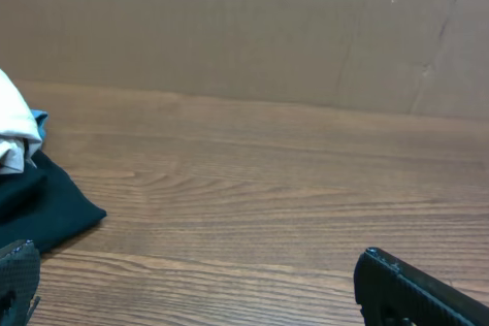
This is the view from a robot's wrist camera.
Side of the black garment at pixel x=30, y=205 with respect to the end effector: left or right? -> Left.
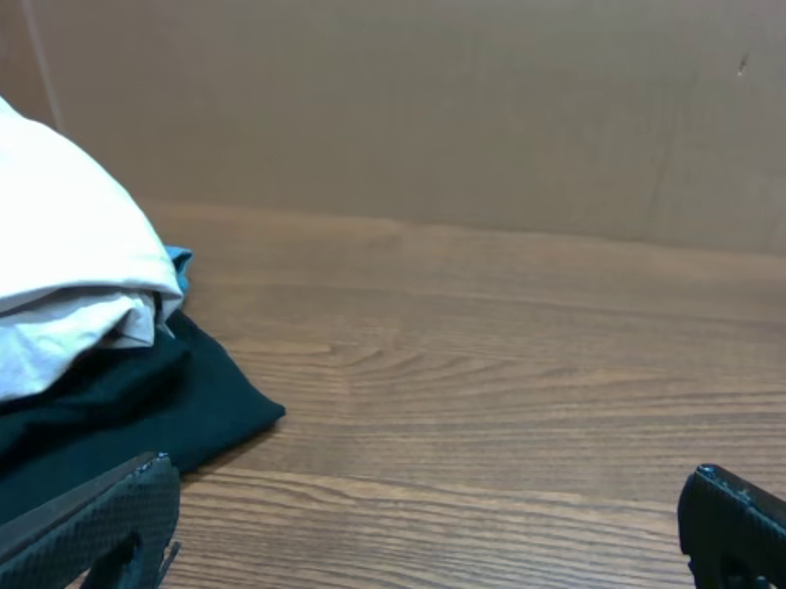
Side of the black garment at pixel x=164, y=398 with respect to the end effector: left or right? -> Left.
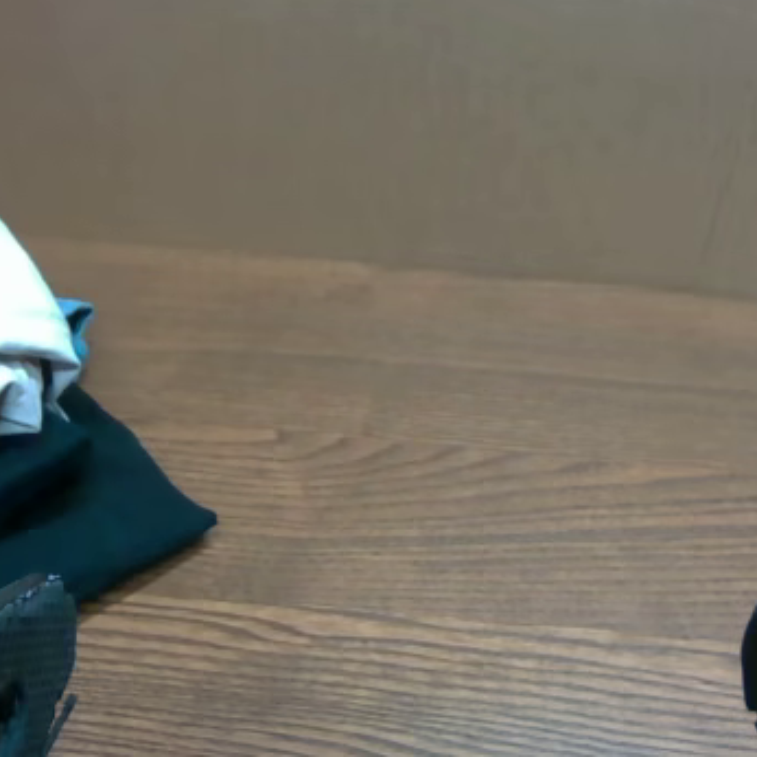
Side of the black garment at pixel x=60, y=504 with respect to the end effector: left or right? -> Left.
